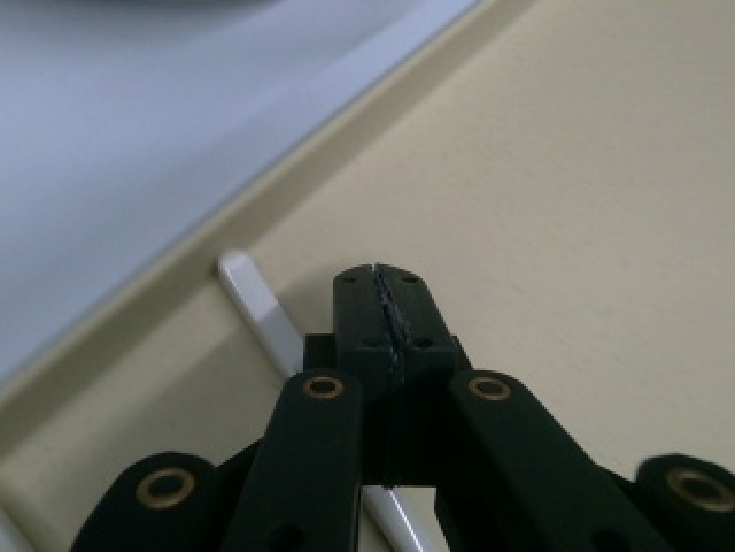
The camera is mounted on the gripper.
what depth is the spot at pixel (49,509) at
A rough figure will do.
The camera is 9 cm from the spot at pixel (49,509).
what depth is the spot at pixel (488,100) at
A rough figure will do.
The camera is 15 cm from the spot at pixel (488,100).
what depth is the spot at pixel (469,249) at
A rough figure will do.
The camera is 13 cm from the spot at pixel (469,249).
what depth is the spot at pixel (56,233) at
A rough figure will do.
The camera is 11 cm from the spot at pixel (56,233).
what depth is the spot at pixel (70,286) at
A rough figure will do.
The camera is 11 cm from the spot at pixel (70,286).
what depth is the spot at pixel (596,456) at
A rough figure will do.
The camera is 12 cm from the spot at pixel (596,456).
